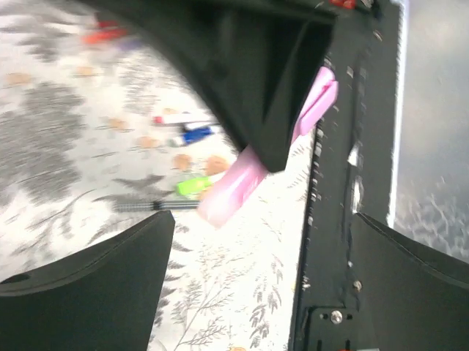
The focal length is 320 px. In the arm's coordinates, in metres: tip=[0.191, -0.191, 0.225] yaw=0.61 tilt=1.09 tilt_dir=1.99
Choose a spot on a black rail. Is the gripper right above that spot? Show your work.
Black rail: pixel (334, 241)
Where the gripper would land: (201, 228)
Offset right in the picture: about 0.168 m
Offset up in the picture: about -0.015 m
Picture right, in the arm's axes = (cos(yaw), sin(yaw)) = (cos(0.61), sin(0.61)) = (0.820, 0.573)
Picture up, in the arm's axes = (-sin(yaw), cos(yaw)) = (-0.573, 0.820)
Move = offset right * picture right + offset up * picture up = 0.168 * (0.820, 0.573) + (-0.015) * (-0.573, 0.820) = (0.146, 0.084) m
Goal = tip + move = (0.191, -0.191) + (0.146, 0.084) = (0.337, -0.107) m
Distance to move = sqrt(0.146^2 + 0.084^2) = 0.168 m
Lined up (within 0.02 m)? 0.168 >= 0.02, so no
